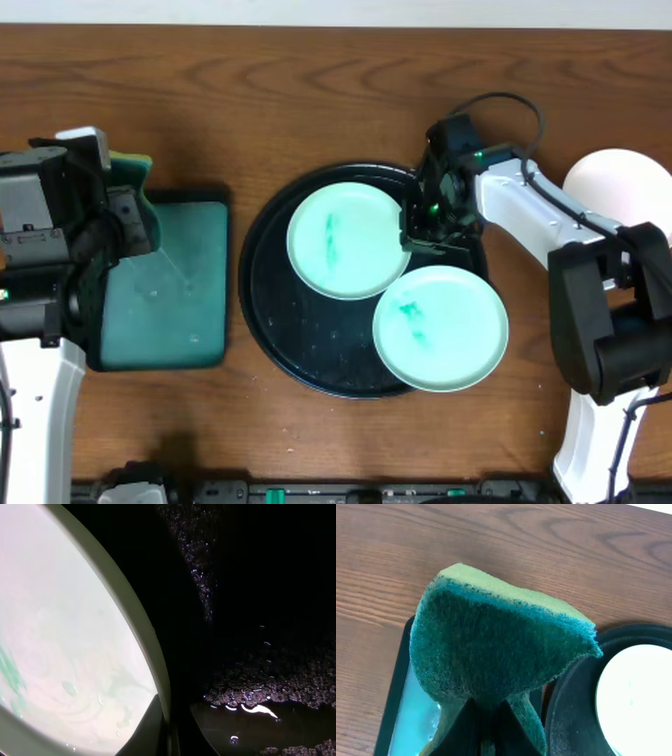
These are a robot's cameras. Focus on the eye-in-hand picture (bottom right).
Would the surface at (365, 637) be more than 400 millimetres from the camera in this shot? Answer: No.
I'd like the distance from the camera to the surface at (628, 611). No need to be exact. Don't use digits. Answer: Four hundred four millimetres.
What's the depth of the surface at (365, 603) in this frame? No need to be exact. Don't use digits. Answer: Three hundred twenty-four millimetres.
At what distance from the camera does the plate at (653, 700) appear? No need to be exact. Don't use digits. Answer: Three hundred fifty-three millimetres.
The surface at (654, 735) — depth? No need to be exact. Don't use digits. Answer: Three hundred thirty-eight millimetres.
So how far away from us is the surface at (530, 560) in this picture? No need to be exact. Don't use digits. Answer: Three hundred ninety-nine millimetres.
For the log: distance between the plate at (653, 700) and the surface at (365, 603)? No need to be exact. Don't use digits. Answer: Four hundred fifty-three millimetres.
